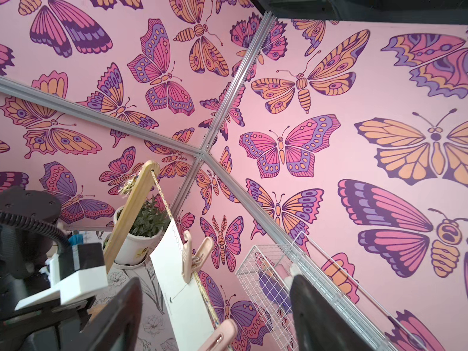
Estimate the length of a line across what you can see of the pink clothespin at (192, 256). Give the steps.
Physical span ≈ 2.6 cm
Edge pixels: (182, 256), (206, 258)
Span in pixels = √((206 - 182)² + (258 - 256)²) = 24 px
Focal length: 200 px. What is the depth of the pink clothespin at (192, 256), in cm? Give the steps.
Distance from the camera = focal length · physical span / span in pixels = 200 · 2.6 / 24 = 21.7 cm
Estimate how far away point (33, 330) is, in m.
0.192
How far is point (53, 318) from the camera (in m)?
0.209
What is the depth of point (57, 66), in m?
0.535
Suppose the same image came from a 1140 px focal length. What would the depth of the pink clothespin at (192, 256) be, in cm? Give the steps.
Distance from the camera = focal length · physical span / span in pixels = 1140 · 2.6 / 24 = 123.5 cm
